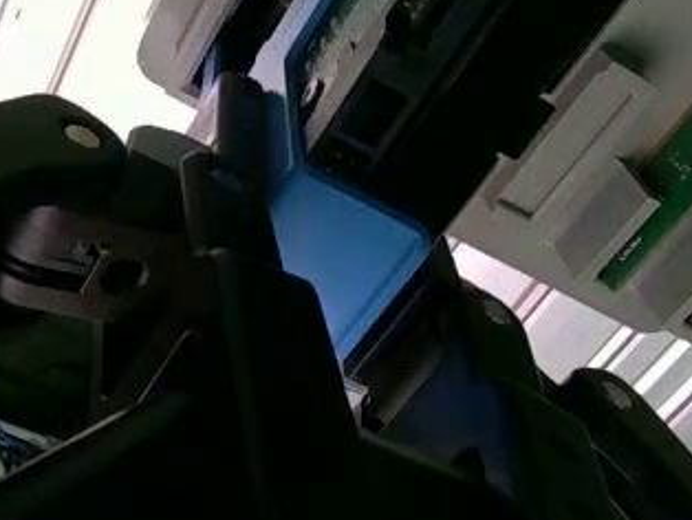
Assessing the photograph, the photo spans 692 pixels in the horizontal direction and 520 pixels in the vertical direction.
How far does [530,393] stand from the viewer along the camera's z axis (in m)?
0.11

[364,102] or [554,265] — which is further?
[554,265]

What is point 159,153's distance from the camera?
12.3 centimetres

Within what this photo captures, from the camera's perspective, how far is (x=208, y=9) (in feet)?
0.78

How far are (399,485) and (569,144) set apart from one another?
201 mm

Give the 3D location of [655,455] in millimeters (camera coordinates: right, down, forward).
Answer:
(39, 25, 117)

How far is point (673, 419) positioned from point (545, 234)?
4.44 inches

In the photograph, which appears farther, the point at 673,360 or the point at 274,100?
the point at 673,360

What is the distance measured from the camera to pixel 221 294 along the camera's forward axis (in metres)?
0.09

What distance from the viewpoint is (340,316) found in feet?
0.41

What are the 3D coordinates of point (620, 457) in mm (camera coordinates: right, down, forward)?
(35, 26, 119)

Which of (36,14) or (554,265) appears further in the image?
(554,265)

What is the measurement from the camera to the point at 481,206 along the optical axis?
28.4 cm

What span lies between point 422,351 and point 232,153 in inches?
1.53

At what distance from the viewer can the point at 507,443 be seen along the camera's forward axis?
0.321 feet

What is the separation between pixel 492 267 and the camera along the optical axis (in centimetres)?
31.1

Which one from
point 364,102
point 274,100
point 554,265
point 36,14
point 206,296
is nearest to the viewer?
point 206,296

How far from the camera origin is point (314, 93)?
12.8cm

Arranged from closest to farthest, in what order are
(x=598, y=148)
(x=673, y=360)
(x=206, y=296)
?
(x=206, y=296), (x=598, y=148), (x=673, y=360)

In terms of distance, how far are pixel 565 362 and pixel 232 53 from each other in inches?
7.05

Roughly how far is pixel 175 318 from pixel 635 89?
20.0 cm

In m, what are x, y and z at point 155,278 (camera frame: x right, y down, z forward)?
(-0.024, 0.002, 0.109)

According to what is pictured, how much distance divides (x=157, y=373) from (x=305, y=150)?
0.04 meters
